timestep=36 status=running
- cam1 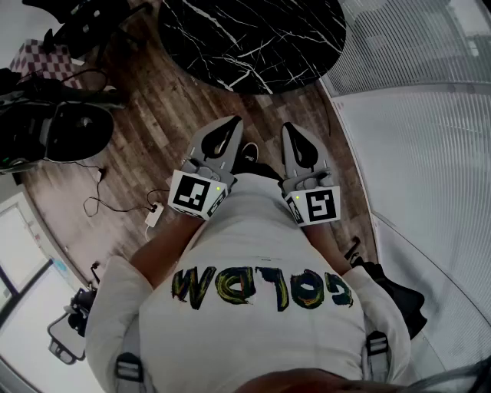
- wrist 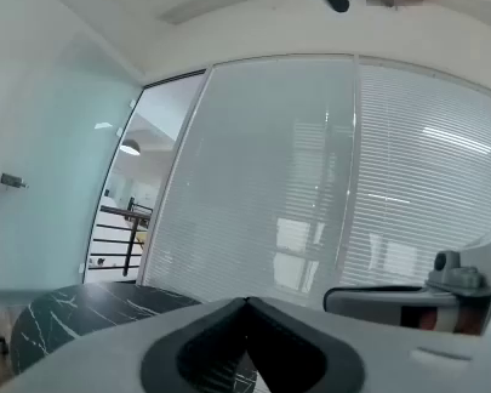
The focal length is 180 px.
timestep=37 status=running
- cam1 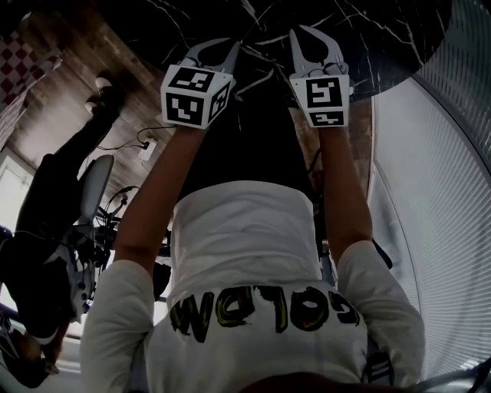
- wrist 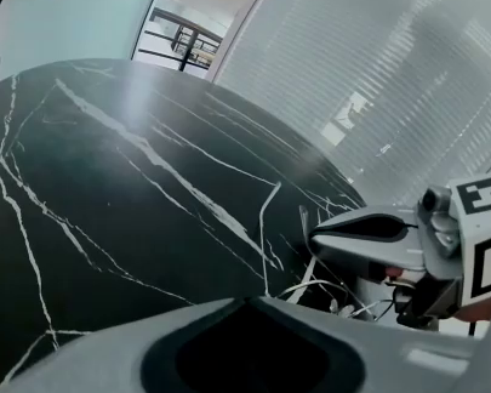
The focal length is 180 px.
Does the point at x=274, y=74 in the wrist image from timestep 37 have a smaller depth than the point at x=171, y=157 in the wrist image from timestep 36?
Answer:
Yes
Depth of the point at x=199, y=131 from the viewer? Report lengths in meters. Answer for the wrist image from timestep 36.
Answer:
1.112 m
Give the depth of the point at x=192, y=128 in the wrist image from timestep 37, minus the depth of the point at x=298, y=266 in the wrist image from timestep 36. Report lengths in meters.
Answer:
-0.465 m
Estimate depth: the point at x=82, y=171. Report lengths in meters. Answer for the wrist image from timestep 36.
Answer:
1.161 m
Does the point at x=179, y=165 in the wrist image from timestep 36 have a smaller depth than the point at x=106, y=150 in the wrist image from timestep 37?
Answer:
No
